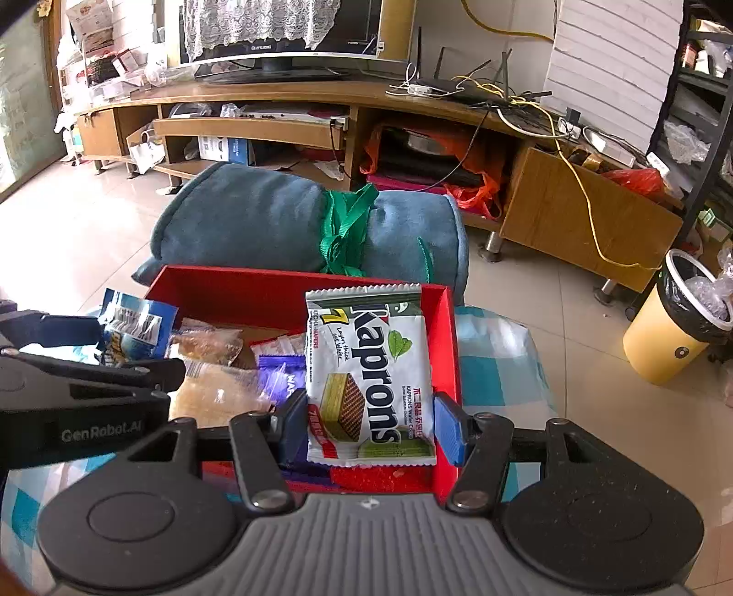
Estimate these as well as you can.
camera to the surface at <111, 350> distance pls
Approx. 15.7 centimetres
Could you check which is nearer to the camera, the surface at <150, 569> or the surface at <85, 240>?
The surface at <150, 569>
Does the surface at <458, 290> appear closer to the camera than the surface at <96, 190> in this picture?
Yes
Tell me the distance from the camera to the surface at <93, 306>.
Approx. 69.4 centimetres
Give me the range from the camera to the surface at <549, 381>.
Approx. 66.5 centimetres
